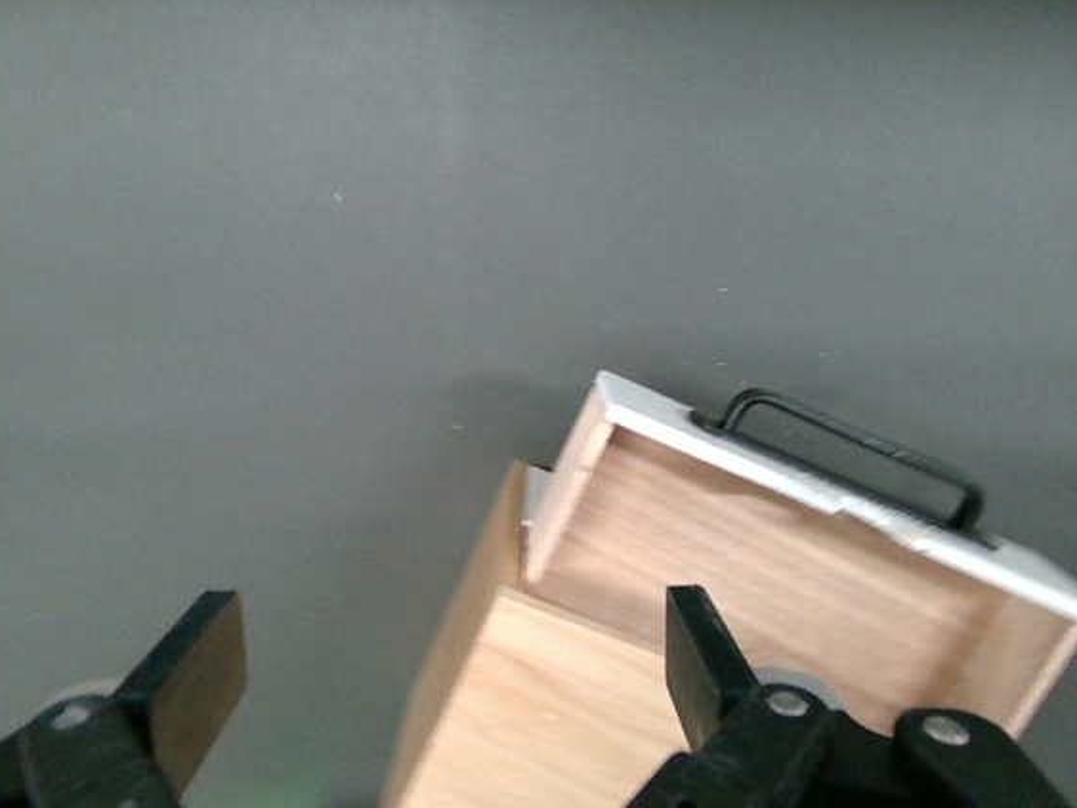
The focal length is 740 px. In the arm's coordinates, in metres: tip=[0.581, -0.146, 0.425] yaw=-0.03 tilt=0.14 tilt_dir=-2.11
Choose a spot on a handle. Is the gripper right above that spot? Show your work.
Handle: at (971, 503)
Spot straight below the gripper: (529, 321)
Error right in the image ≈ 0.283 m
Error up in the image ≈ -0.097 m
Image right, in the arm's axes = (cos(yaw), sin(yaw)) = (cos(-0.03), sin(-0.03)) = (1.000, -0.030)
Image up, in the arm's axes = (-sin(yaw), cos(yaw)) = (0.030, 1.000)
Move = error right * image right + error up * image up = 0.283 * (1.000, -0.030) + (-0.097) * (0.030, 1.000) = (0.280, -0.105) m
Target = tip + move = (0.581, -0.146) + (0.280, -0.105) = (0.861, -0.251) m
Length of the move = sqrt(0.280^2 + (-0.105)^2) = 0.299 m
Lined up (within 0.02 m)? 0.299 >= 0.02, so no
